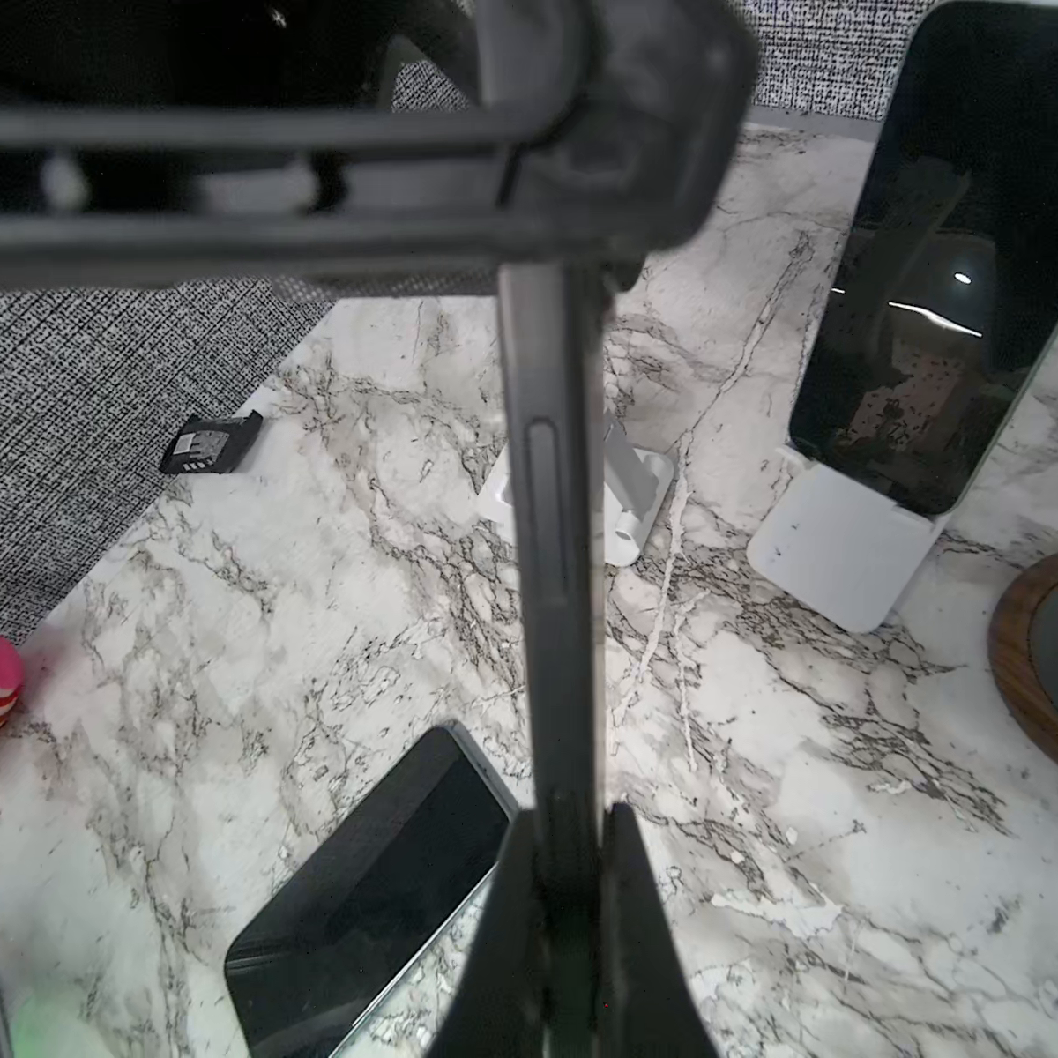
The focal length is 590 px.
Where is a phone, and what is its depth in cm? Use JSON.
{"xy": [380, 887], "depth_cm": 27.6}
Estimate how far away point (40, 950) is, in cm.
33.1
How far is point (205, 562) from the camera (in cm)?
42.8
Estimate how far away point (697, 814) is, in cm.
25.5
